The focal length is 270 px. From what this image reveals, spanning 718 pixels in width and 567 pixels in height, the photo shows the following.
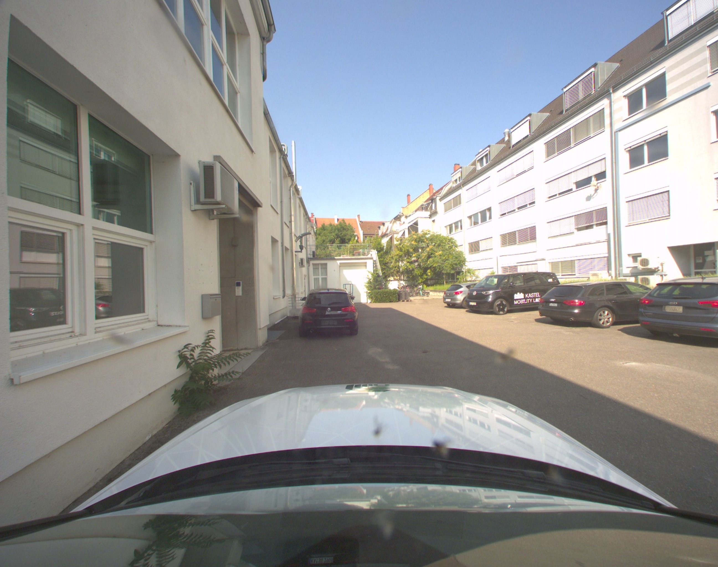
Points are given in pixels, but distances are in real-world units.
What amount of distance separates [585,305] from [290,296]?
12273 mm

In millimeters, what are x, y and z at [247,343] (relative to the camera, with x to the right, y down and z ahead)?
(-2813, 1464, 6499)

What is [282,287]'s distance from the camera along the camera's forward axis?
12382 mm

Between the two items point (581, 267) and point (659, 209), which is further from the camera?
point (581, 267)

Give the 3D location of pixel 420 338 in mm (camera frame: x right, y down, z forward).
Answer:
(1557, 1560, 7455)

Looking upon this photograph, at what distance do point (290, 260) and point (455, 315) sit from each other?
8.99m

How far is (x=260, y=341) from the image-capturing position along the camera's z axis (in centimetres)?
667

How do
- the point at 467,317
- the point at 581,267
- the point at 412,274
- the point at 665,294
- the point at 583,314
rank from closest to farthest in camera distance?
the point at 665,294, the point at 583,314, the point at 467,317, the point at 581,267, the point at 412,274

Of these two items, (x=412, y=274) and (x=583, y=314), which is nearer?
(x=583, y=314)

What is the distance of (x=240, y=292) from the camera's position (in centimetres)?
643

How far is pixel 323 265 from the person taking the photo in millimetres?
24051

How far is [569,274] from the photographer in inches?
842

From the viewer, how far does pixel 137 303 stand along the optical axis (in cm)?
331

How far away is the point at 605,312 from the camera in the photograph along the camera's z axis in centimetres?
821

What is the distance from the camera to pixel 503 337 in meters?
7.25

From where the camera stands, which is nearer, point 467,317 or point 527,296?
point 467,317

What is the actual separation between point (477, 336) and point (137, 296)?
289 inches

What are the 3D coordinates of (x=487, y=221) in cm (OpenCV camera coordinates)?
(1285, -624, 2796)

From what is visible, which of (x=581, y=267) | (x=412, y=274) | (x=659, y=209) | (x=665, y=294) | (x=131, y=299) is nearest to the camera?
(x=131, y=299)

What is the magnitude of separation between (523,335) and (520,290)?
5913mm

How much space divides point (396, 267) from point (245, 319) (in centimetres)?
2459

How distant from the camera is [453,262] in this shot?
27.8m

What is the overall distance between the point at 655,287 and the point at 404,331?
634cm
